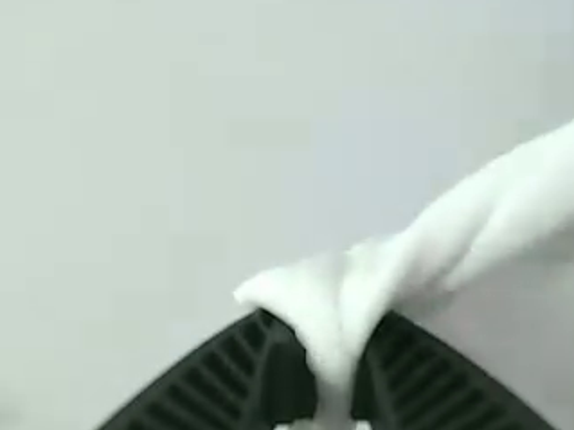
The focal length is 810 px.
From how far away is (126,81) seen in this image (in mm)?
491

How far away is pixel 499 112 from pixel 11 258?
328 mm

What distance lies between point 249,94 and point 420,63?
0.348 ft

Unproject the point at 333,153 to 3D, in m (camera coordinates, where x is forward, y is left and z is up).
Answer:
(0.517, -0.030, 0.039)

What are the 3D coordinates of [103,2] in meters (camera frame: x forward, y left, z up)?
(0.468, 0.103, 0.120)

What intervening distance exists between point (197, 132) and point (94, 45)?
7.7cm

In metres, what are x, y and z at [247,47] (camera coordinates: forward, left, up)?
(0.481, 0.023, 0.099)

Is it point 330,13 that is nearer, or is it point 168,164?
point 330,13

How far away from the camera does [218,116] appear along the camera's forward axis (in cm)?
50.2

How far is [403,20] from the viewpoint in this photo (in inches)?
18.63

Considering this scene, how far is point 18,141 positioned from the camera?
50.9 cm

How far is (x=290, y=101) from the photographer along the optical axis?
49.8cm

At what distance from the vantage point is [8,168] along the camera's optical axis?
0.52 meters

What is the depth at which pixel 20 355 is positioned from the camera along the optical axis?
1.929 feet

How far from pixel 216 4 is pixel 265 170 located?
0.359ft

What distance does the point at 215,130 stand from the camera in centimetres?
50.6

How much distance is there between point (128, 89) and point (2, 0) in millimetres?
82

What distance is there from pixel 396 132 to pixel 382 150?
1.5 centimetres

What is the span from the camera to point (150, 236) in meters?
0.54
